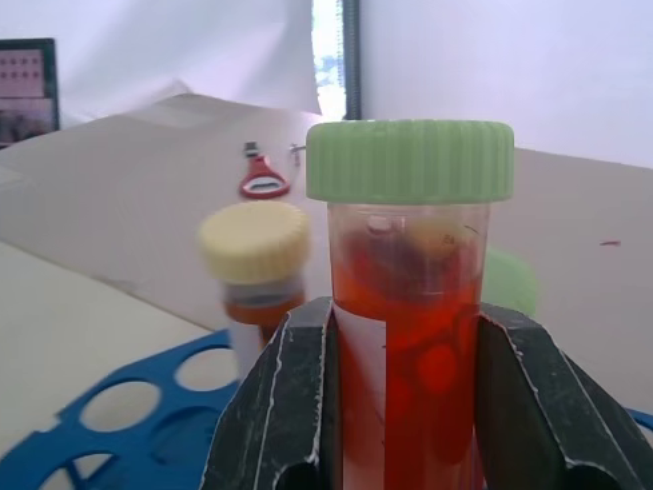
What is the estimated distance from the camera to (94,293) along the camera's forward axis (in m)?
0.357

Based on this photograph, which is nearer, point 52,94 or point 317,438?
point 317,438

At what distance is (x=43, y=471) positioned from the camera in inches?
6.55

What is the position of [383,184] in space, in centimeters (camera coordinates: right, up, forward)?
(0.8, 0.8, 7.2)

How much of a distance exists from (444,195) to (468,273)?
0.55 inches

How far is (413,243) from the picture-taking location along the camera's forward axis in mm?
75

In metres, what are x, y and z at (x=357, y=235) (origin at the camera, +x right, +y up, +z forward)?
(0.005, 0.001, 0.078)

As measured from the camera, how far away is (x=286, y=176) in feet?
1.696

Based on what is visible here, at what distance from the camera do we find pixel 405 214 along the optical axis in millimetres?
75

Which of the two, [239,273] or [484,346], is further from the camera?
[239,273]

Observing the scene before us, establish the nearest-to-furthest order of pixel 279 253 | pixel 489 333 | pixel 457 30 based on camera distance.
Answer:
pixel 489 333 → pixel 279 253 → pixel 457 30

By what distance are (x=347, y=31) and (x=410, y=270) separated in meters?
0.911

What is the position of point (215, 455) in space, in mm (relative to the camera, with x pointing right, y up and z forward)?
(-12, -24, 60)

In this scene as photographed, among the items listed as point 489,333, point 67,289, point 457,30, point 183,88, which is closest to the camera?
point 489,333

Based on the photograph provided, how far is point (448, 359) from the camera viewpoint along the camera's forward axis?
3.13 inches

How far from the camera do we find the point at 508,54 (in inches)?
31.37

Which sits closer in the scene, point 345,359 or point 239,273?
point 345,359

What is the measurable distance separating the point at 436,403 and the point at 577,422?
2.5cm

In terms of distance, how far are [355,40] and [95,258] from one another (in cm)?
67.1

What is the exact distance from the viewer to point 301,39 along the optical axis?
36.96 inches

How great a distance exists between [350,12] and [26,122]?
23.58 inches

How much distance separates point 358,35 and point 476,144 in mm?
918

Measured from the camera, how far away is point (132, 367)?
0.211 m
